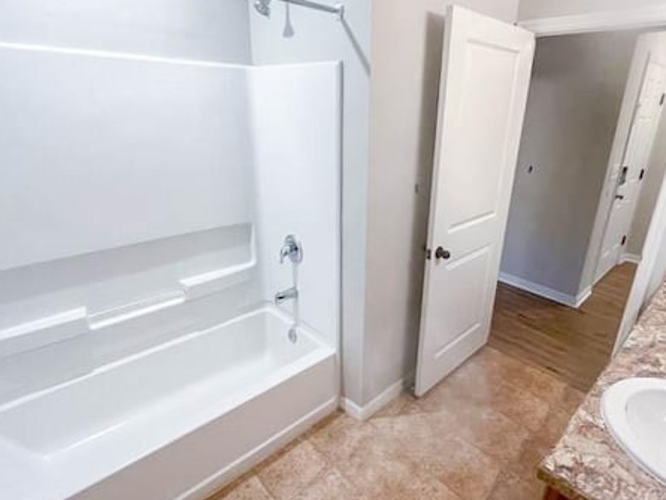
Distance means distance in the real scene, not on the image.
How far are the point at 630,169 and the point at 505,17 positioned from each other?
2.19 metres

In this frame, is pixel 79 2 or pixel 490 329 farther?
pixel 490 329

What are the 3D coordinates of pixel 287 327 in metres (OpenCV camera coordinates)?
(-0.24, 0.44, 2.20)

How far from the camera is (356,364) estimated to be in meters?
1.88

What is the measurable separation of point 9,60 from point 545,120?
3.18 meters

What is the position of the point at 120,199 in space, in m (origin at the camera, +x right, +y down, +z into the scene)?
(-0.89, -0.22, 1.75)

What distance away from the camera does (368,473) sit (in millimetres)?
1671

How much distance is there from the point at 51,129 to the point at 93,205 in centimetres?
31

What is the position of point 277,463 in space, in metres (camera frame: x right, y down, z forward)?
(-0.24, 0.96, 1.76)

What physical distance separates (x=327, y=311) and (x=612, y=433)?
128 centimetres

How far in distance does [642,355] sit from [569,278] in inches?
83.1

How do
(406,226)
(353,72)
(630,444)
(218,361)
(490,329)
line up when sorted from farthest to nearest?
(490,329) > (218,361) > (406,226) > (353,72) > (630,444)

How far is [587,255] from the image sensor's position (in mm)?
2819

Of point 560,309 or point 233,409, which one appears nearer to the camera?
point 233,409

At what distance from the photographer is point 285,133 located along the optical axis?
184 centimetres

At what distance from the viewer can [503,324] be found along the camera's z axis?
2.75 m

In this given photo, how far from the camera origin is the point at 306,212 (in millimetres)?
1851

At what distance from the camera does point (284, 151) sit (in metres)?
1.88

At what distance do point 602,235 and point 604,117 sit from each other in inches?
38.4

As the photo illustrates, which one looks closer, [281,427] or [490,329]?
[281,427]

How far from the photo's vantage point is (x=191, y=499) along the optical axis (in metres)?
1.59

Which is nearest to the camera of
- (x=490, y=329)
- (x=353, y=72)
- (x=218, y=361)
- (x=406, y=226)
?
(x=353, y=72)

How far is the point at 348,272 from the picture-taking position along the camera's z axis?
175 centimetres
